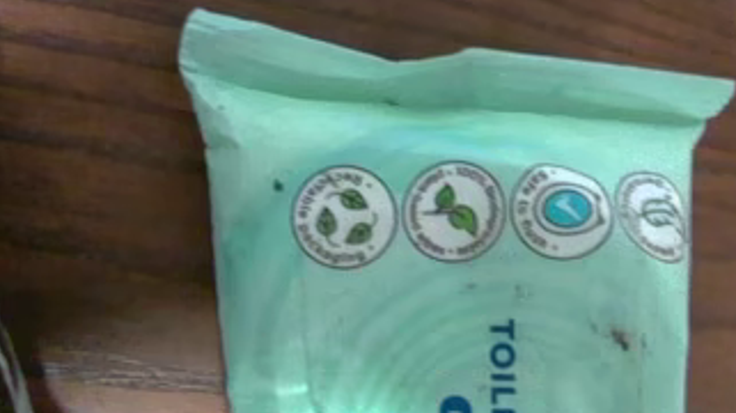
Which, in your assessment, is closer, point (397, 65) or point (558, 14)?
point (397, 65)

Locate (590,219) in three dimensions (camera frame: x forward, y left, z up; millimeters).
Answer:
(114, -34, -2)

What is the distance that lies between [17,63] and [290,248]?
4.7cm

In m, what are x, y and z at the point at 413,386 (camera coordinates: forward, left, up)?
(0.108, -0.007, -0.026)

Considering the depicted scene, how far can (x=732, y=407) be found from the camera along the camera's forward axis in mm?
175

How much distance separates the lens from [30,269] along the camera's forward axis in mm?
111

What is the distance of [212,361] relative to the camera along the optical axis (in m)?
0.123

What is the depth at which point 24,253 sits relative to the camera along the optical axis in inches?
4.34

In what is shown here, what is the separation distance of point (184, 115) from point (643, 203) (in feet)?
0.245

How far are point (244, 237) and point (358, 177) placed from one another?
19mm

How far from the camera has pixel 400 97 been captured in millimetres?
120

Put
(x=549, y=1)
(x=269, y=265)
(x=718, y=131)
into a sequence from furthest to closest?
1. (x=718, y=131)
2. (x=549, y=1)
3. (x=269, y=265)

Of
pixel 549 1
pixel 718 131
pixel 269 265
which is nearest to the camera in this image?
pixel 269 265

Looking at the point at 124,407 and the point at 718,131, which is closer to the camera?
the point at 124,407

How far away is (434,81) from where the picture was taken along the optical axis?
12.1 cm

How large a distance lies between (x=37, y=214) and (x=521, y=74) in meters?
0.079

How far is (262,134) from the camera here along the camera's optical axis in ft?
0.359

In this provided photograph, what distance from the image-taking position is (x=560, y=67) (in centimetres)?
12.8

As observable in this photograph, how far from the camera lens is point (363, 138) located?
11.1cm

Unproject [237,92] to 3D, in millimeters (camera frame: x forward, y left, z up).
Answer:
(112, 19, 17)

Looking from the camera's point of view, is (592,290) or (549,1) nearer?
(592,290)

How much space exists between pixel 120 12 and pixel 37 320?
0.155 feet
